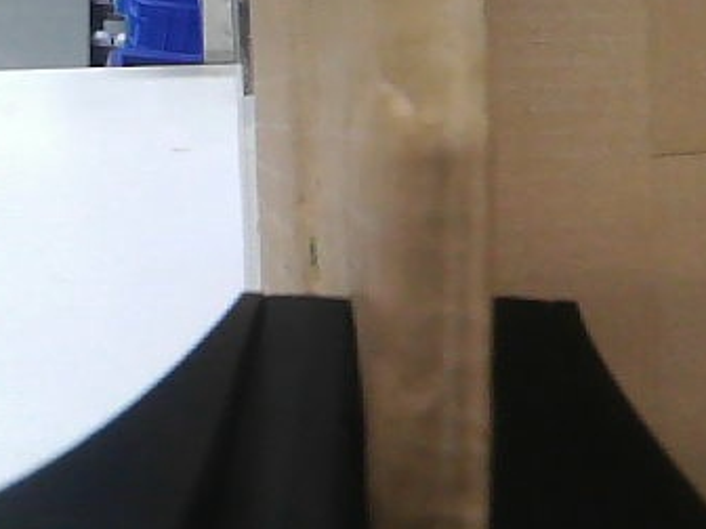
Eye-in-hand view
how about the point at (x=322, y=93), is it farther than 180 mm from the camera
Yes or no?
No
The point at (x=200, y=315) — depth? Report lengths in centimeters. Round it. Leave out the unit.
68
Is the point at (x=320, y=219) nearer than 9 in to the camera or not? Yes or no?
Yes
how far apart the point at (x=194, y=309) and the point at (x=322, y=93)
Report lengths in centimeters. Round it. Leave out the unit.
57
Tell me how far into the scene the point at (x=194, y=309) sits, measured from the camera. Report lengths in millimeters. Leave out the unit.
683
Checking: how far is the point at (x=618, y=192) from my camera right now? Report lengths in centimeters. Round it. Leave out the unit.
35
